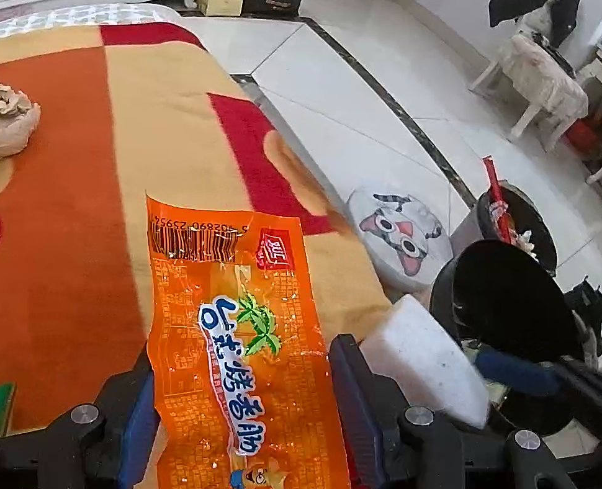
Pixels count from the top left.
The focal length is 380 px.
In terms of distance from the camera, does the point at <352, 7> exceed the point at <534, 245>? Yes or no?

Yes

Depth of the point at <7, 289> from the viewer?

About 15.6 cm

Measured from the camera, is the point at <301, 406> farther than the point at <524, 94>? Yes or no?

No

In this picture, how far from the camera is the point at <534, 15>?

About 155.5 cm

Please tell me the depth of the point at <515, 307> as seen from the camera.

About 39.2 cm

